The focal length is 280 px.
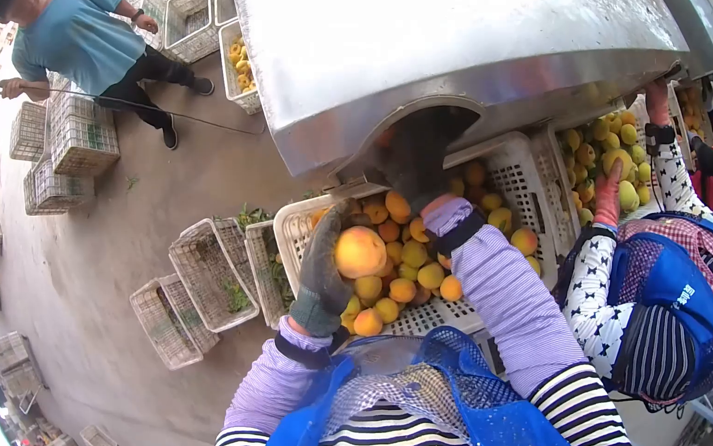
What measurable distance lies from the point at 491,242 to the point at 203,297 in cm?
153.0

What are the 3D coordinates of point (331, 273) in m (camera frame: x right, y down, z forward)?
(-0.028, 0.058, 0.320)

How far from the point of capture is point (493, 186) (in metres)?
0.678

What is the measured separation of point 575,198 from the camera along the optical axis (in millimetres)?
615

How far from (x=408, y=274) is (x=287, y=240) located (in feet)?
1.092

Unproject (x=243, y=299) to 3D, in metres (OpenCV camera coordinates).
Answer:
(-0.667, 0.460, 1.553)

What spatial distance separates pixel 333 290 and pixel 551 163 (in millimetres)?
559

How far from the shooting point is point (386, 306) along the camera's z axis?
654 millimetres

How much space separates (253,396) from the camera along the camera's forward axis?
0.306 m

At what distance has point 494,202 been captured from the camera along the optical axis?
2.089ft

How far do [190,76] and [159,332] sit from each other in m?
1.599

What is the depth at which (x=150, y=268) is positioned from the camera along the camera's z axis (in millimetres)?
1765

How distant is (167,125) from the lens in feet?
4.758

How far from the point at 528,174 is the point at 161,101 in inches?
76.26

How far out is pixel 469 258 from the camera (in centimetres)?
30.2

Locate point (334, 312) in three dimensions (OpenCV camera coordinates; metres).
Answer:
(-0.027, 0.109, 0.334)

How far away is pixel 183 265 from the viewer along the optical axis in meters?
1.357
